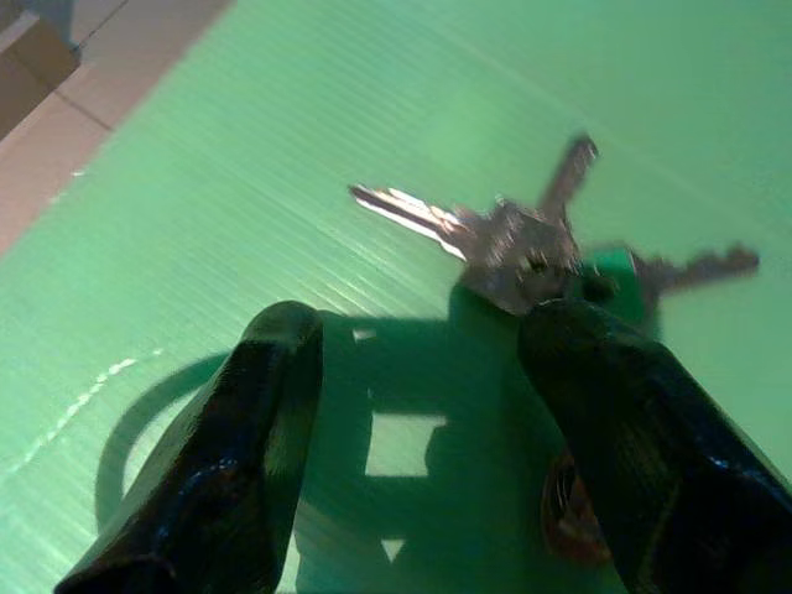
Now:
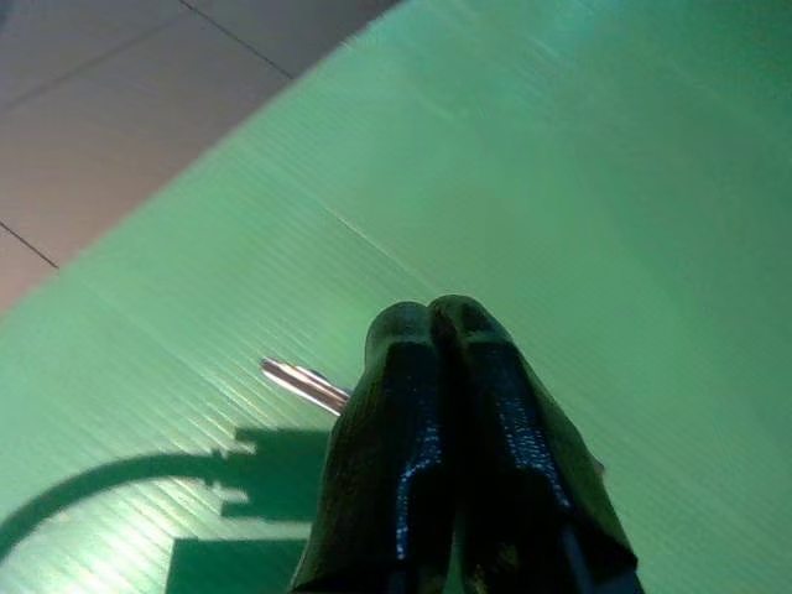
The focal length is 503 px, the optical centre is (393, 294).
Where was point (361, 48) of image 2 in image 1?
out of view
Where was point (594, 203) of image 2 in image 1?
out of view
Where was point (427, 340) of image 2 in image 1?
on the gripper
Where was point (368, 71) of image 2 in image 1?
out of view
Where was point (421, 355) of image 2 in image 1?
on the gripper
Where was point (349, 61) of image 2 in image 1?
out of view
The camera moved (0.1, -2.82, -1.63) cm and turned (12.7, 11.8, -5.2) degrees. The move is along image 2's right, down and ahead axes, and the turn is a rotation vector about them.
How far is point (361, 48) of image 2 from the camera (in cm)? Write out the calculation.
Same point in image 1: out of view, so can't triangulate
Depth by eye ≈ 17.4 cm
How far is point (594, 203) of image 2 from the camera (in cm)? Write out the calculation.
Same point in image 1: out of view, so can't triangulate
Depth by eye ≈ 17.1 cm
